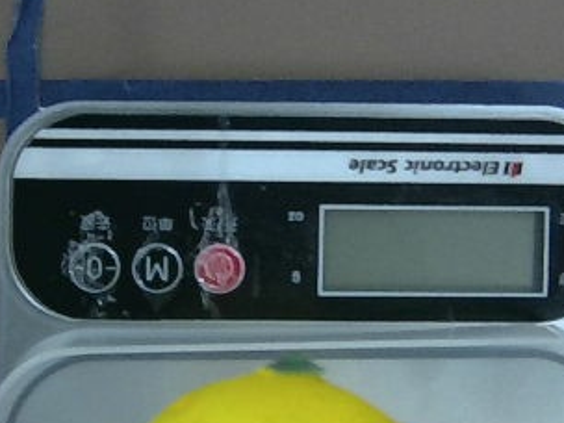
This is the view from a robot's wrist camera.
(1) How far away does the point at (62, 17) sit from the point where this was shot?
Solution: Roughly 224 millimetres
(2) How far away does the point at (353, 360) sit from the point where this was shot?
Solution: Roughly 198 millimetres
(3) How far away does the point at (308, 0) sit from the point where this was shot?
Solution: Roughly 227 millimetres
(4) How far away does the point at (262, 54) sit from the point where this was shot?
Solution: Roughly 226 millimetres
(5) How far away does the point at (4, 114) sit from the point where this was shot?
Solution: Roughly 223 millimetres
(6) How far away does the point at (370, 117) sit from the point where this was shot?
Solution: Roughly 207 millimetres
